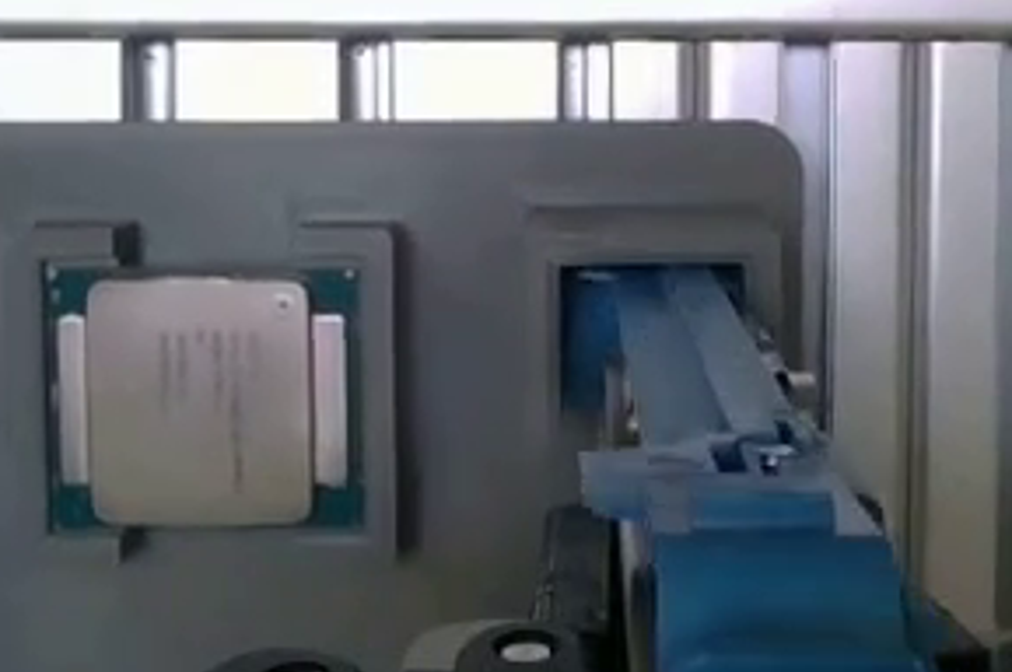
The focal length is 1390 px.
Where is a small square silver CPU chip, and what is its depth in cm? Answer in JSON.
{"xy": [197, 362], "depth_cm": 23.6}
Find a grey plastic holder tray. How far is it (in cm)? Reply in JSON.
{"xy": [456, 222], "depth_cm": 24.5}
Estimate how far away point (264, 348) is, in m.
0.237
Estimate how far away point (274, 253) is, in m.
0.246
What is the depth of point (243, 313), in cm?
23.6
